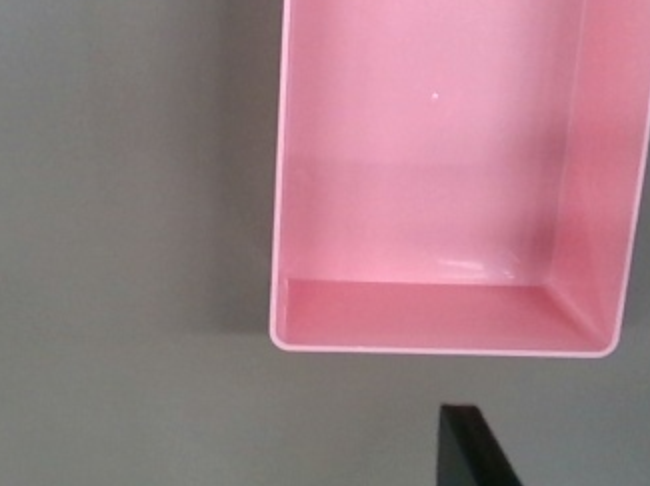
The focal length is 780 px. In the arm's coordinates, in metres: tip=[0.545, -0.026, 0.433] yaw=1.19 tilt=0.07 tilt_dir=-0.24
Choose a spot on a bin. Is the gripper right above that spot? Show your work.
Bin: pixel (633, 117)
Spot straight below the gripper: (243, 111)
Error right in the image ≈ 0.256 m
Error up in the image ≈ 0.007 m
Image right, in the arm's axes = (cos(yaw), sin(yaw)) = (cos(1.19), sin(1.19)) = (0.372, 0.928)
Image up, in the arm's axes = (-sin(yaw), cos(yaw)) = (-0.928, 0.372)
Move = error right × image right + error up × image up = 0.256 × (0.372, 0.928) + 0.007 × (-0.928, 0.372) = (0.089, 0.240) m
New position = tip + move = (0.545, -0.026) + (0.089, 0.240) = (0.634, 0.214) m
Distance to move = √(0.089² + 0.240²) = 0.256 m
Lined up (within 0.02 m)? 0.256 ≥ 0.02, so no
